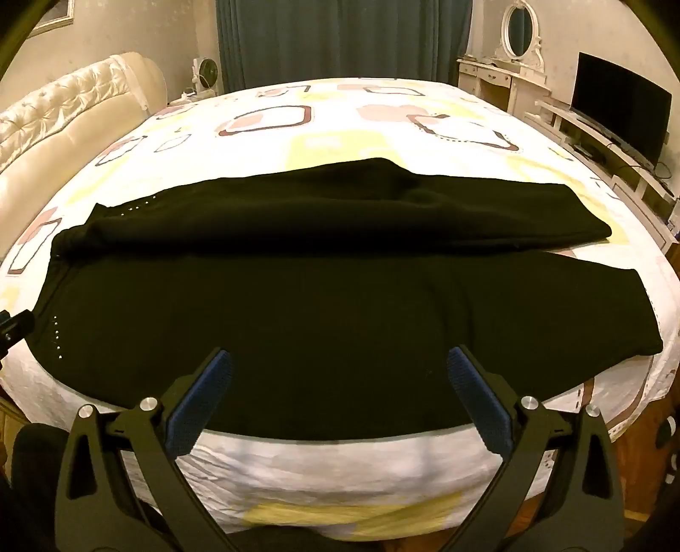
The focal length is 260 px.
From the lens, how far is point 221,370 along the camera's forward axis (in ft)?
0.32

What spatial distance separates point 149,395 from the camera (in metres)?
0.14

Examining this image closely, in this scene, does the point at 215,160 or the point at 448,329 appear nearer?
the point at 448,329

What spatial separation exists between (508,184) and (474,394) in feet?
1.15

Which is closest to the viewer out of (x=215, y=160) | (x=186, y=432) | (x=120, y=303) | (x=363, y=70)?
(x=186, y=432)

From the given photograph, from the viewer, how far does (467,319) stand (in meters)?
0.18

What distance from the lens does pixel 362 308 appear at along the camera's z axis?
186 mm

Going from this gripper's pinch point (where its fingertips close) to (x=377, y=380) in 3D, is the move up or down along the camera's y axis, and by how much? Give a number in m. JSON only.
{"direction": "down", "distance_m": 0.029}

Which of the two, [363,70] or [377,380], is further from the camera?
[363,70]

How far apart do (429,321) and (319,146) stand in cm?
35.9

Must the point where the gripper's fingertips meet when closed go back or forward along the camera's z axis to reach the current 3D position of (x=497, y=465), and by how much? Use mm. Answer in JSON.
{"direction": "back", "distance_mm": 21}

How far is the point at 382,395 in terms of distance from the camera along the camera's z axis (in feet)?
0.48

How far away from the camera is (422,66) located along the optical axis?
2.09 meters

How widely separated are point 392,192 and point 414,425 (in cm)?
23.1

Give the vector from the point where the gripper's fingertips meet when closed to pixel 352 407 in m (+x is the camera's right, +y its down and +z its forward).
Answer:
(0.006, 0.043, 0.013)

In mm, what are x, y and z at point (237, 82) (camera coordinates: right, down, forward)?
(-1123, -2096, 2118)

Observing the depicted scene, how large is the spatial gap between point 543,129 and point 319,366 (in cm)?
213.3

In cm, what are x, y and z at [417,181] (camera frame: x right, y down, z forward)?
(9.5, -11.5, 29.7)

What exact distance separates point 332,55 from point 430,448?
3018 mm

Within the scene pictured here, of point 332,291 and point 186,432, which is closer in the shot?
point 186,432

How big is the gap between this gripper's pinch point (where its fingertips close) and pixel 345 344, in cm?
4.1

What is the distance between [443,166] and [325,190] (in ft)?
0.66

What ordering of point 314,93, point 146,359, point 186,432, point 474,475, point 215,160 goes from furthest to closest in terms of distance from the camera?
point 314,93 → point 215,160 → point 146,359 → point 474,475 → point 186,432

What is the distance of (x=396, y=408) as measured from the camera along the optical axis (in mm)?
141

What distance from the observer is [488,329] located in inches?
6.76

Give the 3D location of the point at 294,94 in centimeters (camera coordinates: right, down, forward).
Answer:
(-18.3, -72.1, 85.2)

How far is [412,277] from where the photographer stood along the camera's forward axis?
0.20 m
